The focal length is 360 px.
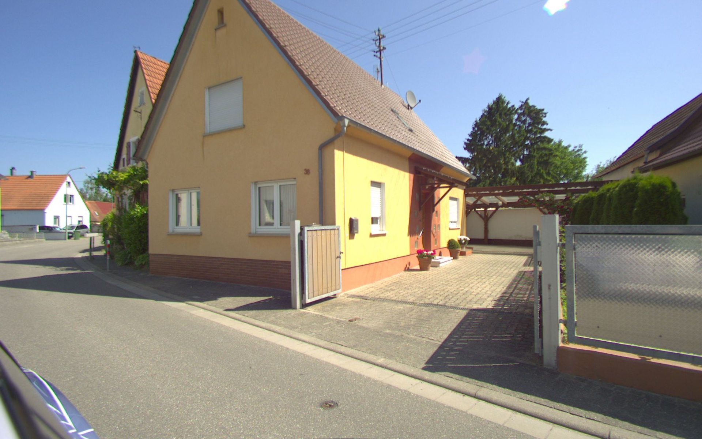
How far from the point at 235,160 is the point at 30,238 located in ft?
121

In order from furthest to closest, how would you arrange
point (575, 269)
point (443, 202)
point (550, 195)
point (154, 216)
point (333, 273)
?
point (550, 195) > point (443, 202) > point (154, 216) > point (333, 273) > point (575, 269)

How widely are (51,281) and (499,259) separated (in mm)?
15302

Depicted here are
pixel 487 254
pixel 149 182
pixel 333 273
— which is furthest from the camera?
pixel 487 254

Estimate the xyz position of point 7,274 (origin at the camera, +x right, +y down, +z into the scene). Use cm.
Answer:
(-1151, 185, 1242)

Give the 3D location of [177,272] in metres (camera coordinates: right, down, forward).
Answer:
(-4.86, 1.52, 10.52)

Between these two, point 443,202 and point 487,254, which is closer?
point 443,202

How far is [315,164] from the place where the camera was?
791 centimetres

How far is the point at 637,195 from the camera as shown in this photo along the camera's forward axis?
7054mm

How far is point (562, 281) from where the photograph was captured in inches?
142

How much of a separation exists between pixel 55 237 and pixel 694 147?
5351 centimetres

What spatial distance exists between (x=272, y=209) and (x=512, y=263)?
9.02 m

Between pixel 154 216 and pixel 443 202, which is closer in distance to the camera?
pixel 154 216

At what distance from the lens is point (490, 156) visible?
4305 cm

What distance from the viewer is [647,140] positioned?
15.1 m

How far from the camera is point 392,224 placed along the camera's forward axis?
9.96m

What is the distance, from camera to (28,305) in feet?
24.0

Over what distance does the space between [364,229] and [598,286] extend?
17.9 feet

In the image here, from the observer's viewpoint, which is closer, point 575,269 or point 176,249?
point 575,269

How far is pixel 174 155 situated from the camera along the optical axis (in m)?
10.6

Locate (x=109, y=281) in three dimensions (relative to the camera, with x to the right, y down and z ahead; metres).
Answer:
(-7.12, 1.86, 10.99)

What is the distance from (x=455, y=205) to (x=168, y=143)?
11.6m

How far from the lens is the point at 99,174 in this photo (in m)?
16.2
